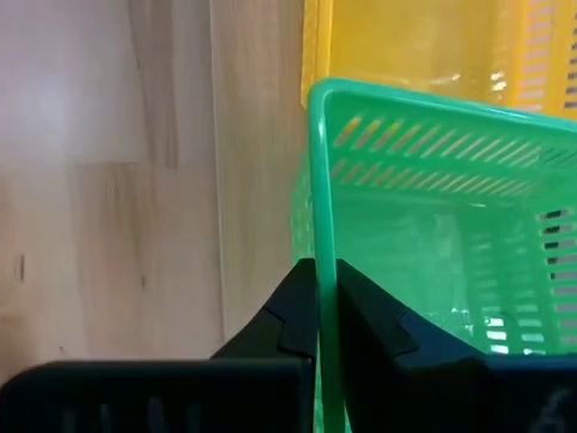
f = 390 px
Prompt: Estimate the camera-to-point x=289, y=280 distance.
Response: about 91 mm

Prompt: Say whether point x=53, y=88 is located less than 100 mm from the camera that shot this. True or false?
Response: false

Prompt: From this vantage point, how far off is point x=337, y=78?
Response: about 115 mm

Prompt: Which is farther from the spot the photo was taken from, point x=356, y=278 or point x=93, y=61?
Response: point x=93, y=61

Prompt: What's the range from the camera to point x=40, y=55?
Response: about 198 mm

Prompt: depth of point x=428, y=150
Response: about 152 mm

